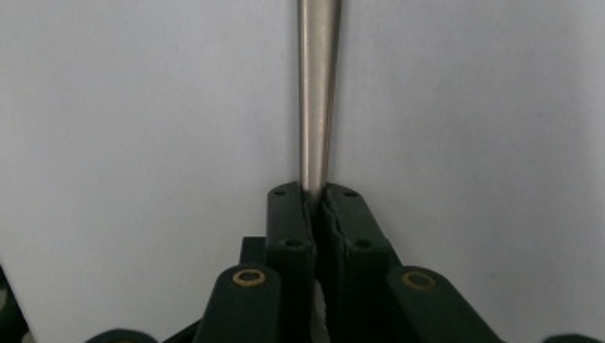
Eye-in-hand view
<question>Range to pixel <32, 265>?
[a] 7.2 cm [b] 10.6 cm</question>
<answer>b</answer>
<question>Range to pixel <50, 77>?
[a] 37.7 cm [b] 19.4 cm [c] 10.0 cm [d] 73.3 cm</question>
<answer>c</answer>
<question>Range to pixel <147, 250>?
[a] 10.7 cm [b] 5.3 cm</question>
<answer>a</answer>
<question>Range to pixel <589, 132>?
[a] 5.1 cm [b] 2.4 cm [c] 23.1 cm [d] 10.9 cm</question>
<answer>d</answer>
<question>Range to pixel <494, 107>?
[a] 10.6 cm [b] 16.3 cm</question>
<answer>a</answer>
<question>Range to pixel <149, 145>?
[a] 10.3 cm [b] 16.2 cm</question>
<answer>a</answer>
